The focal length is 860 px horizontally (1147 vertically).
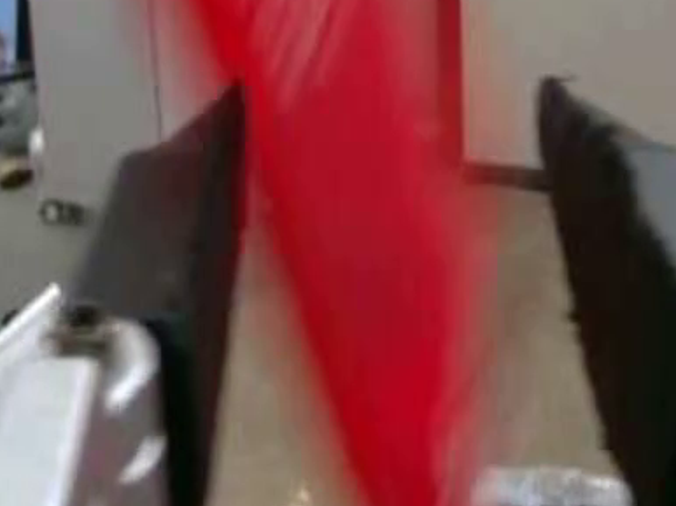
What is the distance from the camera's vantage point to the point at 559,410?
1.344m

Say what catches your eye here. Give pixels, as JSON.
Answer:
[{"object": "wrapper", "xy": [314, 105]}]

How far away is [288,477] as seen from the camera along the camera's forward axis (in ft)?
4.015

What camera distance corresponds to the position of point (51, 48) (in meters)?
2.347

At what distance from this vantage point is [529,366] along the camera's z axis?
1.479 meters
